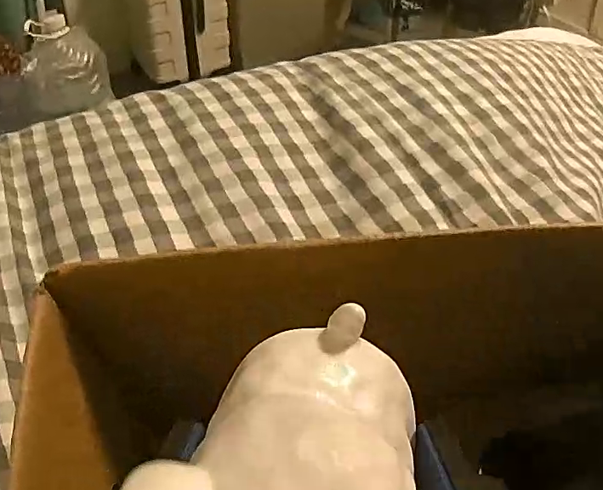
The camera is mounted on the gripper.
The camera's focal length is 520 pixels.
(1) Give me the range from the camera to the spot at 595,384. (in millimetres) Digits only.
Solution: 179
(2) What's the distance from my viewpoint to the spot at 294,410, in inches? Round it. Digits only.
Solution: 3
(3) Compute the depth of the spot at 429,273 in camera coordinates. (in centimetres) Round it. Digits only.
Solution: 13
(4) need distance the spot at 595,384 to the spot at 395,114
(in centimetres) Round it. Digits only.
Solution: 20
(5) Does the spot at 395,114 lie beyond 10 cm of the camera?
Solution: Yes
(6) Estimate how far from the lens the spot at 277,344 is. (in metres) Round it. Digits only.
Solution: 0.10
